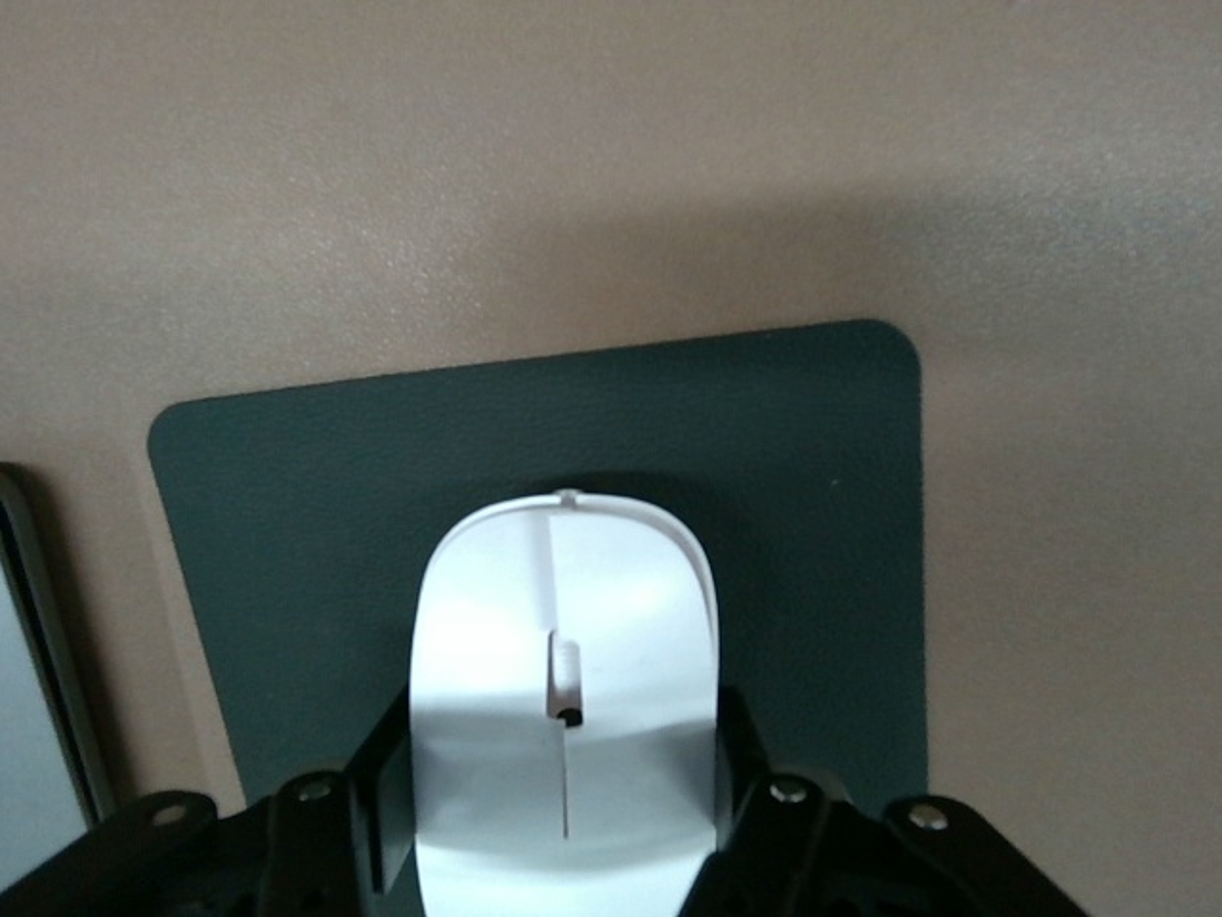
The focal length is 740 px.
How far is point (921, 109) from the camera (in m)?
0.14
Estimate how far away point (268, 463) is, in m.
0.16
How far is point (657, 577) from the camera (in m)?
0.13
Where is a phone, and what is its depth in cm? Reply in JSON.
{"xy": [52, 778], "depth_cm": 16.8}
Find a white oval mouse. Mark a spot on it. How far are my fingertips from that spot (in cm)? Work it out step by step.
Where the fingertips would meet: at (570, 746), depth ≈ 16.4 cm
White oval mouse: at (562, 692), depth ≈ 13.0 cm
Forward = object depth − fingertip depth = 13.0 − 16.4 = -3.4 cm
Right of the fingertips ≈ 0.1 cm
Down from the fingertips ≈ -2.3 cm
Distance = √(forward² + right² + down²) = √((-3.4)² + 0.1² + (-2.3)²) = 4.1 cm
